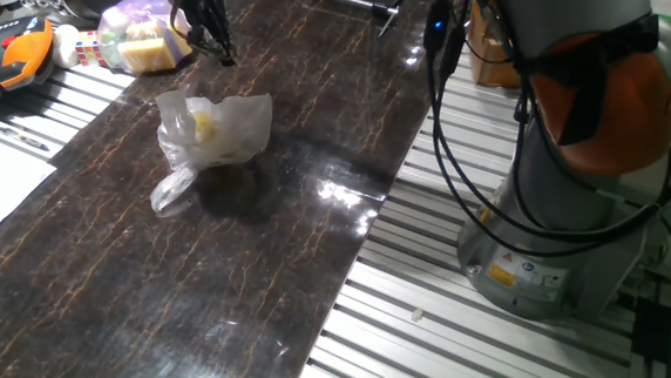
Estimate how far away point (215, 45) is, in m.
0.771
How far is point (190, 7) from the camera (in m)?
0.727
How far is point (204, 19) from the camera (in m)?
0.752
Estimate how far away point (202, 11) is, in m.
0.748
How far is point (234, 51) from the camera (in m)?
0.834
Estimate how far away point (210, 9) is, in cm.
75.4
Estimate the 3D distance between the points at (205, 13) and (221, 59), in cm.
8.4
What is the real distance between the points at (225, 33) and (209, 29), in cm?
4.2
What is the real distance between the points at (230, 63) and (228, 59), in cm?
0.9
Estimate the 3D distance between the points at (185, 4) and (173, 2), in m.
0.020
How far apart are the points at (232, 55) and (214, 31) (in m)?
0.071
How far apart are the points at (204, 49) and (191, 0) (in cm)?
8.2
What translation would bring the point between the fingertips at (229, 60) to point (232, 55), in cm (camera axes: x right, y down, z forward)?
0.6, -0.7, -0.1
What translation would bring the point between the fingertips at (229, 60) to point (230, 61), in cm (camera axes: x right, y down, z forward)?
0.4, 0.5, -1.5
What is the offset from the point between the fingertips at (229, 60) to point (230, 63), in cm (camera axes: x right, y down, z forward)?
0.4, 0.8, -1.6
